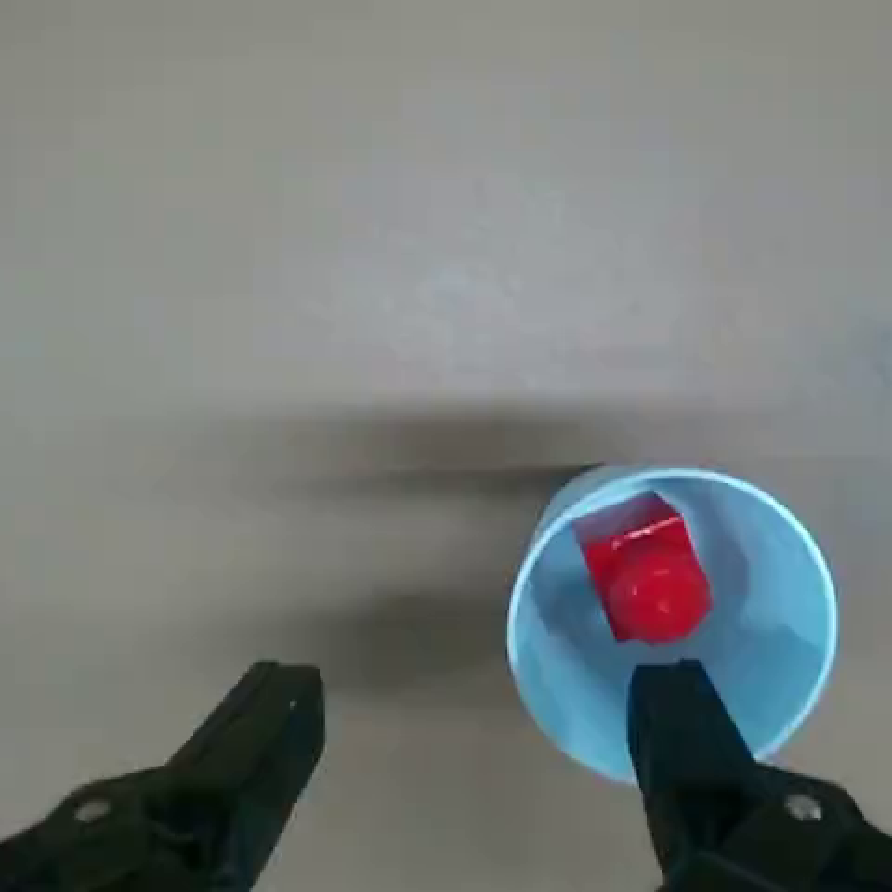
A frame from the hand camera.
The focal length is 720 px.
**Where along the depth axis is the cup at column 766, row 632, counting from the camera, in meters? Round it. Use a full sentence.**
The cup at column 766, row 632 has a depth from the camera of 0.19 m.

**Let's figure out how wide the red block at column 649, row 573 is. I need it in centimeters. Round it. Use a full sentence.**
For the red block at column 649, row 573, the width is 3 cm.

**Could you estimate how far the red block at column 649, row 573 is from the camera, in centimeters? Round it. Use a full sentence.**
In this image, the depth of the red block at column 649, row 573 is roughly 20 cm.

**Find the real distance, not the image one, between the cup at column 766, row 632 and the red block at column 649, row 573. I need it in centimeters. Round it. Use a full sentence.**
The real-world distance between the cup at column 766, row 632 and the red block at column 649, row 573 is approximately 3 cm.

